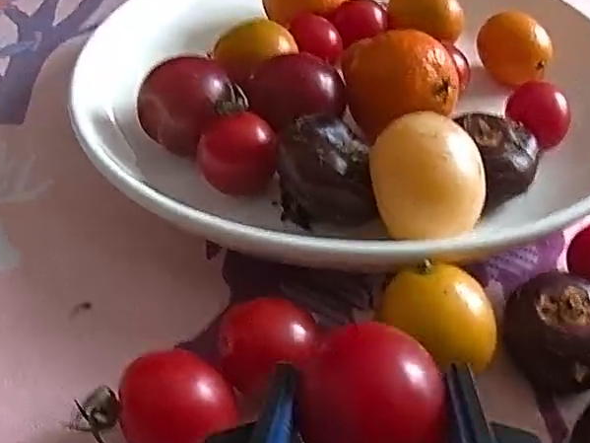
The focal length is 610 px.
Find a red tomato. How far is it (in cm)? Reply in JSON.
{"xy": [369, 401], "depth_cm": 10.6}
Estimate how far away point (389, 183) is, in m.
0.18
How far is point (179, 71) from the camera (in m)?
0.22
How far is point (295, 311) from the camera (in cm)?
17.0
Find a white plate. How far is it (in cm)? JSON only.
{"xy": [178, 18], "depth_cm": 29.8}
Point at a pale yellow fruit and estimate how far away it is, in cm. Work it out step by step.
Location: (429, 186)
Opposite edges: (374, 186), (482, 165)
Apparent size = √((482 - 374)² + (186 - 165)²) = 110 px
True size ≈ 3.5 cm
Distance from the camera = focal length · true size / apparent size = 610 · 3.5 / 110 = 19.4 cm
